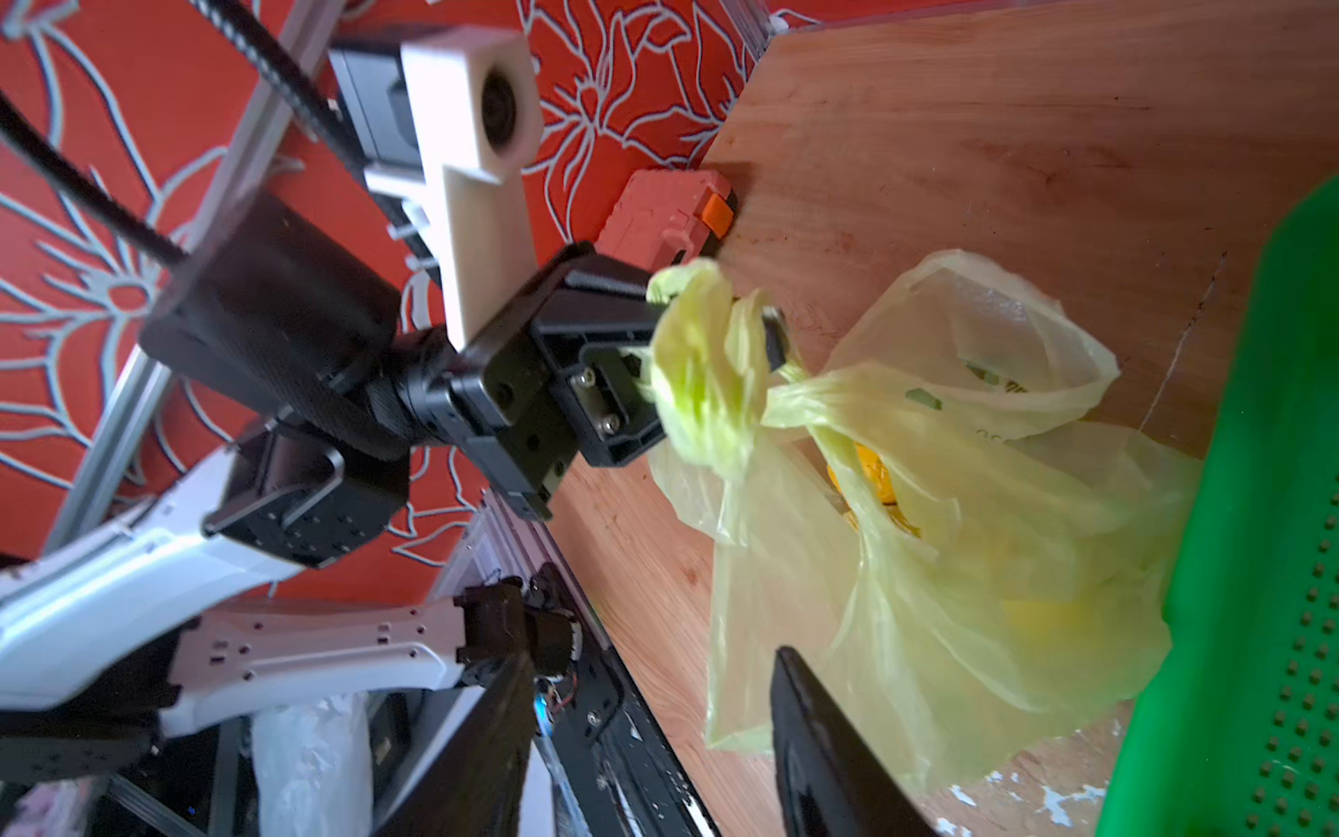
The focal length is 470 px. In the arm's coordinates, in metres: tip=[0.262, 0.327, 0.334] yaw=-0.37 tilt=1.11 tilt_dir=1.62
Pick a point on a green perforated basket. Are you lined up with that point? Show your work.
Green perforated basket: pixel (1192, 780)
Where the gripper would land, going straight down: (964, 680)
Gap right in the image: about 0.087 m
Gap up in the image: about -0.033 m
Image right, in the arm's axes = (cos(yaw), sin(yaw)) = (cos(-0.37), sin(-0.37)) = (0.932, -0.362)
Image up, in the arm's axes = (-sin(yaw), cos(yaw)) = (0.362, 0.932)
Move = gap right * image right + gap up * image up = 0.087 * (0.932, -0.362) + (-0.033) * (0.362, 0.932) = (0.069, -0.062) m
New position = tip + move = (0.262, 0.327) + (0.069, -0.062) = (0.331, 0.265) m
Distance to move = sqrt(0.069^2 + (-0.062)^2) = 0.093 m
Lined up (within 0.02 m)? 0.093 >= 0.02, so no
